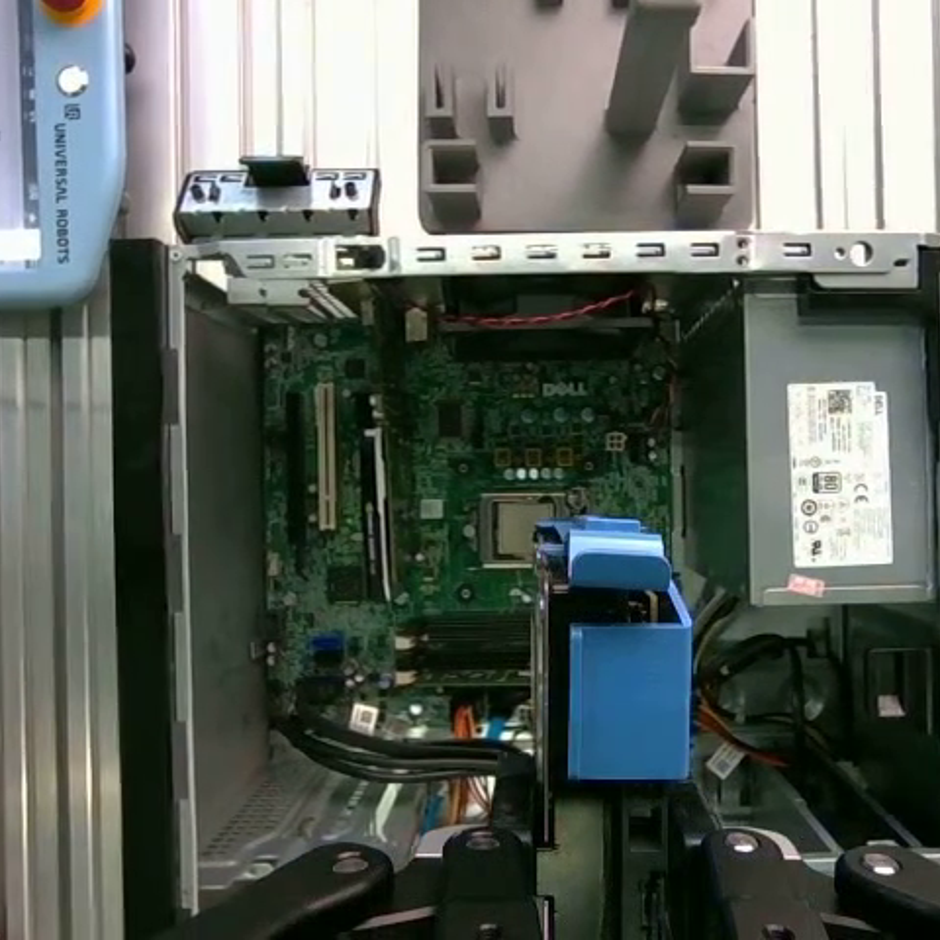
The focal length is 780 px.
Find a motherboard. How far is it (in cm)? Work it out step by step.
Pixel: (423, 435)
Edges: (267, 513), (670, 513)
Size in pixels = 670 - 267 = 403 px
True size: about 24.1 cm
Distance from the camera = focal length * true size / size in pixels = 780 * 24.1 / 403 = 46.6 cm
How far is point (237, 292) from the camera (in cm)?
35.4
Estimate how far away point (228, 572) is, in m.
0.409
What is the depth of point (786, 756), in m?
0.439
